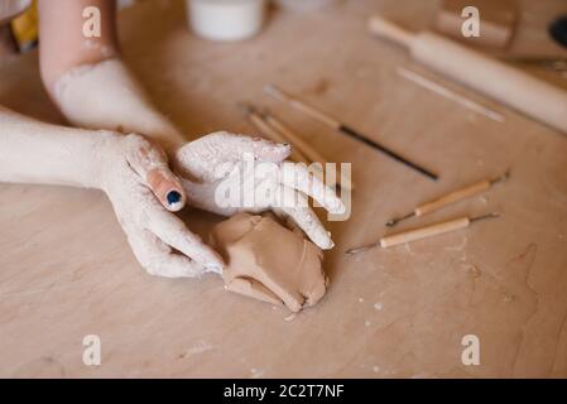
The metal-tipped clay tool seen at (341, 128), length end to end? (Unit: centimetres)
19.7
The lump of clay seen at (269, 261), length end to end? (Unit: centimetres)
9.7
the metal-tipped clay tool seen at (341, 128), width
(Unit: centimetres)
0.7
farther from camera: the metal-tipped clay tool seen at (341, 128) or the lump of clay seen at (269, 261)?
metal-tipped clay tool
